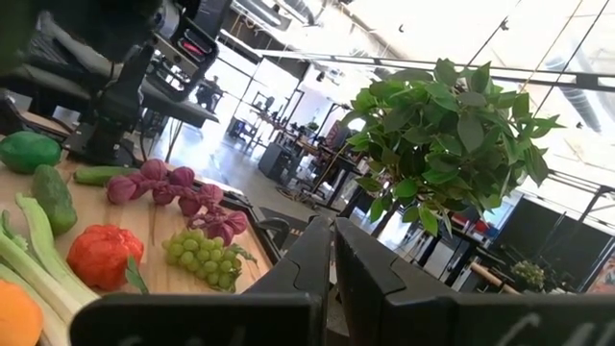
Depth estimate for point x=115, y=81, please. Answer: approximately 0.604 m
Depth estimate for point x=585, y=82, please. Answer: approximately 2.742 m
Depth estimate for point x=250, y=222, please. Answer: approximately 0.790 m
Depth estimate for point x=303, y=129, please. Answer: approximately 5.472 m
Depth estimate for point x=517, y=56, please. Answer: approximately 3.375 m
